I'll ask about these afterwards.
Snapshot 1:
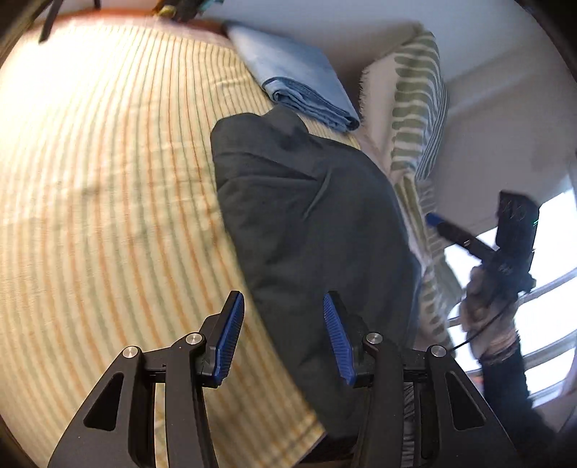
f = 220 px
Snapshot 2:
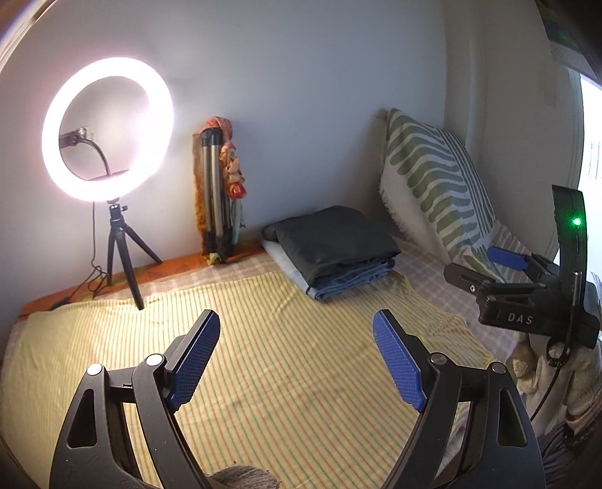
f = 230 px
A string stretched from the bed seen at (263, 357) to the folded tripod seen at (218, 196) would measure 316 mm.
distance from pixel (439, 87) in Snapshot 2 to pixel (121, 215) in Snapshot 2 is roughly 1191 mm
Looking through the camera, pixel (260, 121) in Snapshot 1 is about 164 mm away.
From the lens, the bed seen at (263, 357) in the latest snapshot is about 293 mm away.
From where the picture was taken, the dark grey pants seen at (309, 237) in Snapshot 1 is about 153 mm away.
